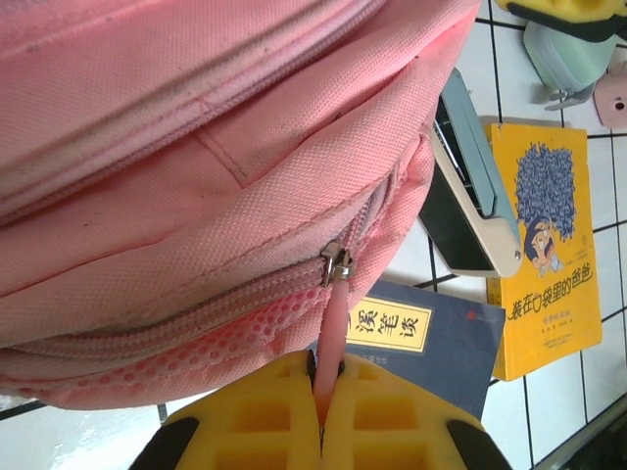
Depth reading at the surface at [97, 165]?
A: 3.5 cm B: 11.4 cm C: 6.4 cm D: 20.5 cm
B
With the surface at [361, 364] as zero, what's the depth of the surface at [541, 261]?
A: 16.8 cm B: 7.6 cm C: 25.0 cm D: 11.3 cm
C
What depth would a depth sensor at the camera report for the surface at [221, 260]?
A: 9.6 cm B: 19.5 cm
A
What's the depth to the surface at [185, 143]?
A: 12.6 cm B: 28.6 cm C: 19.0 cm D: 8.3 cm
A
Distance of the surface at [261, 292] from the lens?
A: 10.6 cm B: 22.8 cm C: 15.5 cm
A
From the camera, how far is the surface at [514, 282]?
A: 31.8 cm B: 65.4 cm C: 277.0 cm D: 134.6 cm
A
